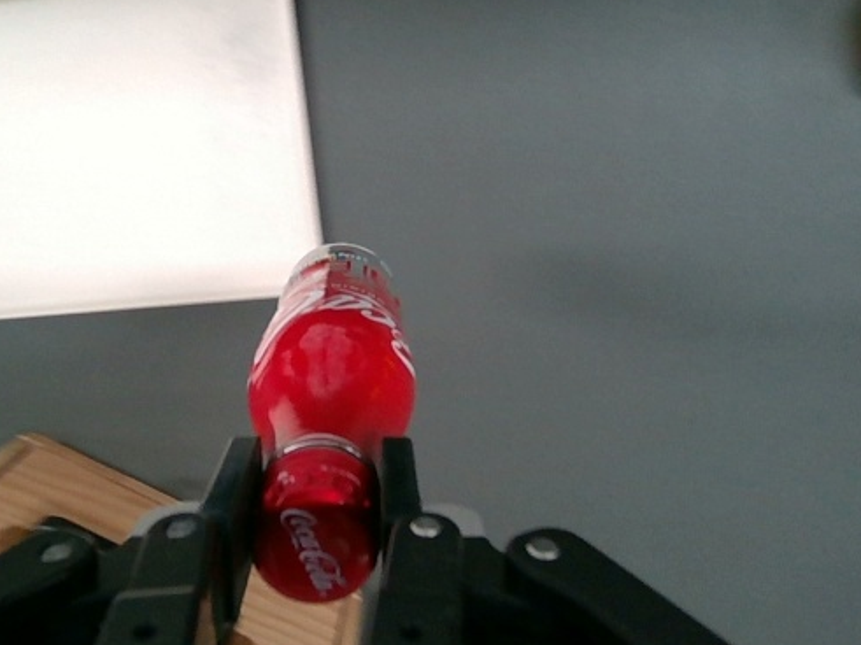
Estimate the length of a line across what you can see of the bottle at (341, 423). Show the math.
Physical size ~ 4.3 cm
Edge pixels: (253, 423), (409, 423)
Apparent size = 409 - 253 = 156 px
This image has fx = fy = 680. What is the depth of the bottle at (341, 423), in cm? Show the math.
Distance = focal length * physical size / apparent size = 680 * 4.3 / 156 = 18.7 cm
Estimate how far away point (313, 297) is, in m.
0.21
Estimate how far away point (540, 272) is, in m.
0.54
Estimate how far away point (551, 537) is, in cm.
10.4
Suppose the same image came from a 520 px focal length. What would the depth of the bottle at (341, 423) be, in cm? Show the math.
Distance = focal length * physical size / apparent size = 520 * 4.3 / 156 = 14.3 cm
